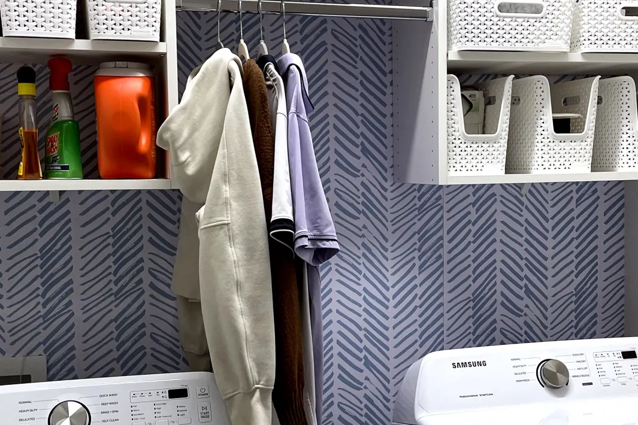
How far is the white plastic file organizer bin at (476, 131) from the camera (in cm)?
186.1
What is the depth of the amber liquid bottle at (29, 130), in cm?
169.1
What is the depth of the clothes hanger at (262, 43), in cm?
174.0
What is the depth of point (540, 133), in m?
1.92
